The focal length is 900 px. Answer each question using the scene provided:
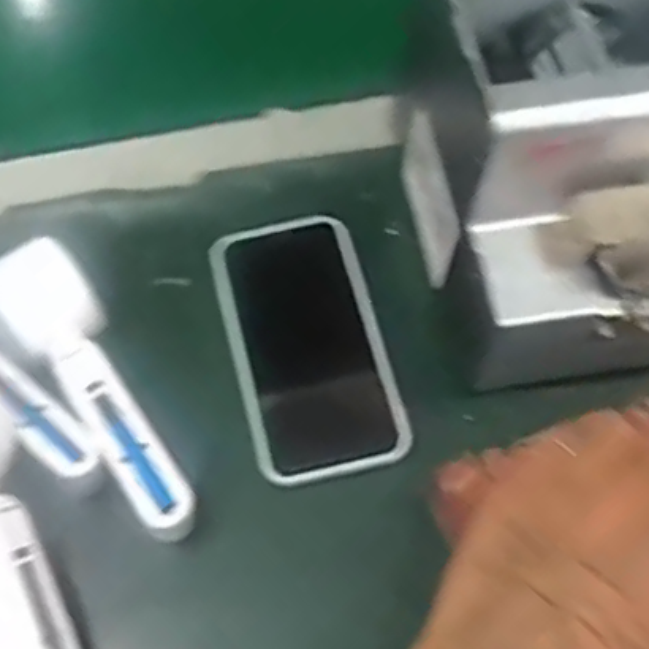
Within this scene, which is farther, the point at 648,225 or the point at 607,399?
the point at 607,399

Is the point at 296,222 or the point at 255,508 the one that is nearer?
the point at 255,508

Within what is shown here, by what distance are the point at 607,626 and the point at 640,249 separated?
0.168m

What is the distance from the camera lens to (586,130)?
14.91 inches

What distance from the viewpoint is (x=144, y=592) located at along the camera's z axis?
16.34 inches

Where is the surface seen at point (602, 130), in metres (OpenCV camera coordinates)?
(0.113, -0.080, 0.382)

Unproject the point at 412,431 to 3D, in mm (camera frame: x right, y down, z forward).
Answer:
(43, 53, 453)

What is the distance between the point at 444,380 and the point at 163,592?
176 millimetres

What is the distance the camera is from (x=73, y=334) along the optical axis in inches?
17.22

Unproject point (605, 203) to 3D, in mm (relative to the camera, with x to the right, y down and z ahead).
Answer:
(121, -52, 403)

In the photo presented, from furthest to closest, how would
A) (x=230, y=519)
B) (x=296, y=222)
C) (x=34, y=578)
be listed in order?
(x=296, y=222) > (x=230, y=519) > (x=34, y=578)

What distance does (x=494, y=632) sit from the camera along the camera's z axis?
1.064 feet

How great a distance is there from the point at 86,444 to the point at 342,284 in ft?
0.527

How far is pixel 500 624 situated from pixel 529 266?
0.162m

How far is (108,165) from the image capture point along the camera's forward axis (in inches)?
20.57

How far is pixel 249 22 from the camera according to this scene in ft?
2.571

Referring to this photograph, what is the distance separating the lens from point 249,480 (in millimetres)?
436

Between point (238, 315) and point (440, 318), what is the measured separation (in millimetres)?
107

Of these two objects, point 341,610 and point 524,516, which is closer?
point 524,516

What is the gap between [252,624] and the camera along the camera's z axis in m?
0.411

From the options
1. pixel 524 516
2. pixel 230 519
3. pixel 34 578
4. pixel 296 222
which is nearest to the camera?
pixel 524 516

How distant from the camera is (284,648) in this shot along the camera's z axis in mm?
407

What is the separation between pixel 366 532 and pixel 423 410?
71mm
